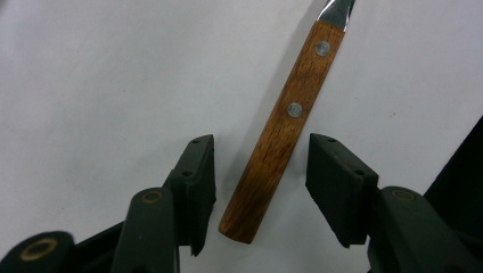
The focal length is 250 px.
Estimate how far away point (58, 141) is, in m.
0.110
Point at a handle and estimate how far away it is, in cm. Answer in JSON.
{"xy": [278, 133], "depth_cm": 10.3}
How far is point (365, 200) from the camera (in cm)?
6.4
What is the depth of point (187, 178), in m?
0.069
